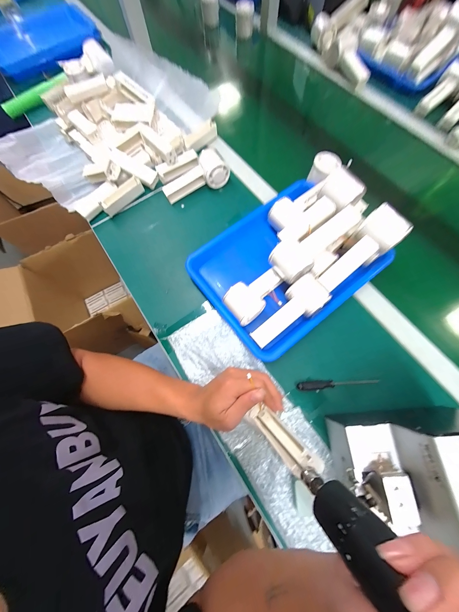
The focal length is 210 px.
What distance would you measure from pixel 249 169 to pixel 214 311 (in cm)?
40.1

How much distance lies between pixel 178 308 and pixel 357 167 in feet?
1.641

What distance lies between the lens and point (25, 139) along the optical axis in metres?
0.559

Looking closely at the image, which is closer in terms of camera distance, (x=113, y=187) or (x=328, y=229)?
(x=328, y=229)

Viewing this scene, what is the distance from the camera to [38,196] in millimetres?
1075

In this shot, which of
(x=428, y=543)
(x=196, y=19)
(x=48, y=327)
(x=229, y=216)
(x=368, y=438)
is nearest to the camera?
(x=428, y=543)

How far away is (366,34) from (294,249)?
738 mm

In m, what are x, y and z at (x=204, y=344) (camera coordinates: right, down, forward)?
(-0.046, 0.071, 0.391)

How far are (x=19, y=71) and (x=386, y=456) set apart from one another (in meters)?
1.244

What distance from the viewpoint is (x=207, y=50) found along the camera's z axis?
83.8 centimetres

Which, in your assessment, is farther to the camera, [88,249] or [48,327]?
[88,249]

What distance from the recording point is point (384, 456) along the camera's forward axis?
0.861 ft

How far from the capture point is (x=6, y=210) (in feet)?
3.622

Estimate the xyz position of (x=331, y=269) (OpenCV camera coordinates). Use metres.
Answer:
(0.174, -0.062, 0.365)

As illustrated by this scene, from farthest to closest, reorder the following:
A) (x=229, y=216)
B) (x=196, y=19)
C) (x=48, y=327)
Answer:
(x=196, y=19), (x=229, y=216), (x=48, y=327)

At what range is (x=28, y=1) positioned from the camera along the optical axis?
819mm

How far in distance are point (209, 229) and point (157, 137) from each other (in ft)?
0.991

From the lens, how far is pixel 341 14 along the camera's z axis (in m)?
0.603

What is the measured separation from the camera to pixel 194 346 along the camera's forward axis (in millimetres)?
390

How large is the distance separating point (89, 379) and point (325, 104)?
1053mm

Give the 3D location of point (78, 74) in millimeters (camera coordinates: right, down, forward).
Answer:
(-415, -635, 587)

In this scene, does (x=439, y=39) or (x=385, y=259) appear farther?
(x=439, y=39)

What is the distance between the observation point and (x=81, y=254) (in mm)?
917
